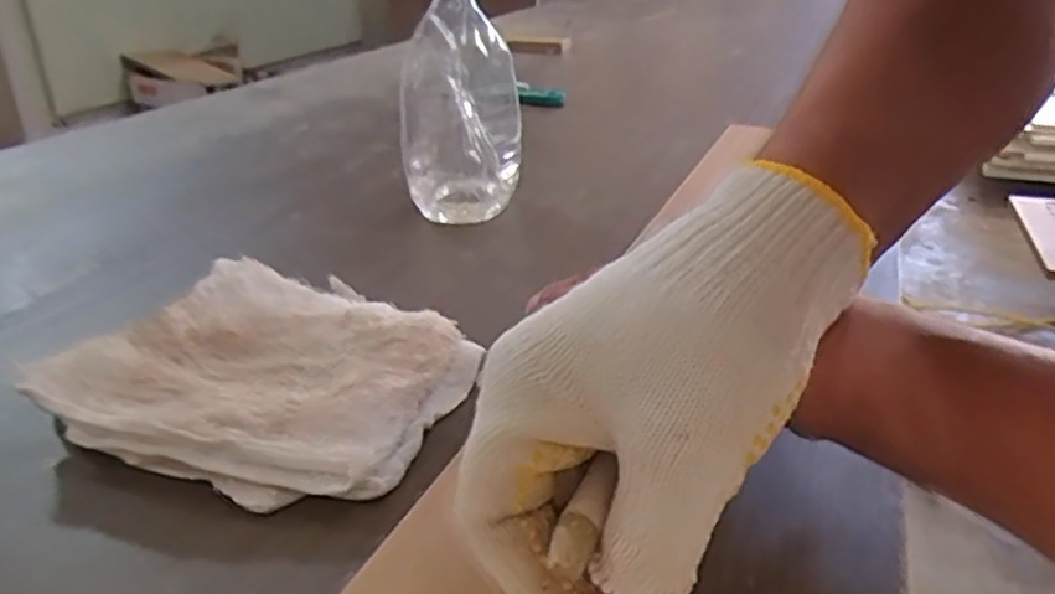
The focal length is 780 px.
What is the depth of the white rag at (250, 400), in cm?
39.3
